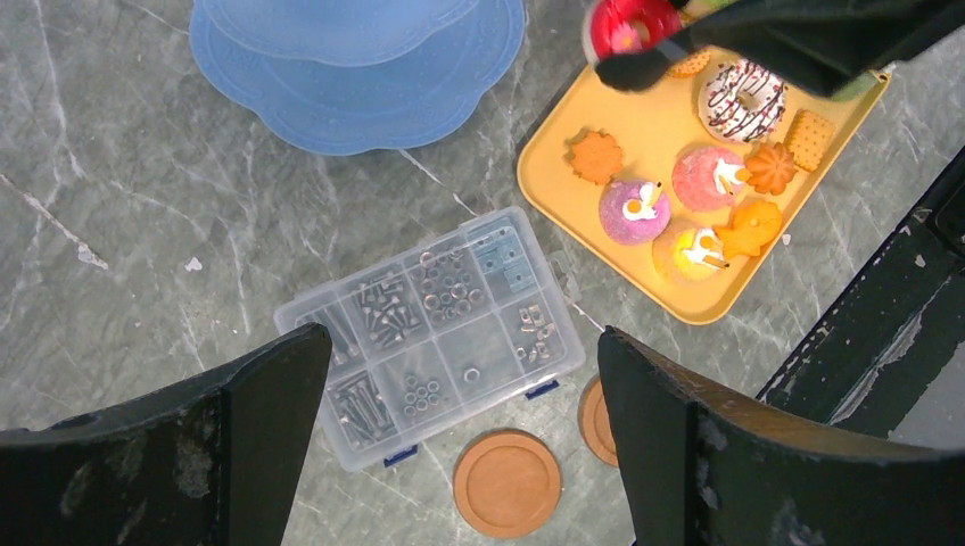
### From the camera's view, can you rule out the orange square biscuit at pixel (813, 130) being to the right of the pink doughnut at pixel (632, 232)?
no

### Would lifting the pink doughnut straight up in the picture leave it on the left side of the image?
no

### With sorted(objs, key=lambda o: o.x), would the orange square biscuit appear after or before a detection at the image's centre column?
after

